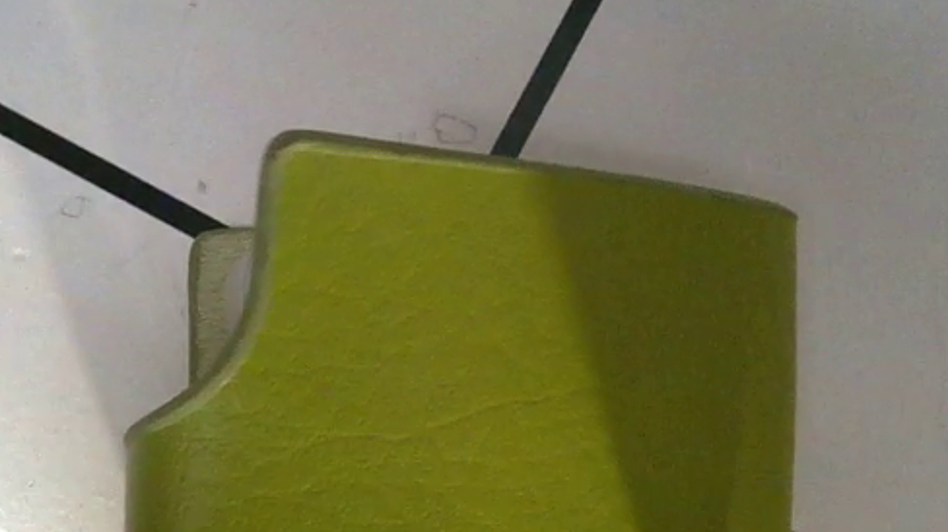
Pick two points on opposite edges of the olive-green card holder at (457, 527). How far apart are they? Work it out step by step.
Real size ≈ 8.6 cm
Edge pixels: (130, 483), (790, 491)
Size in the image = √((790 − 130)² + (491 − 483)²) = 660 px
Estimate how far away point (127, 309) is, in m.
0.111
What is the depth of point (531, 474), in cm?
9.1
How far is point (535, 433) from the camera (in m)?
0.091
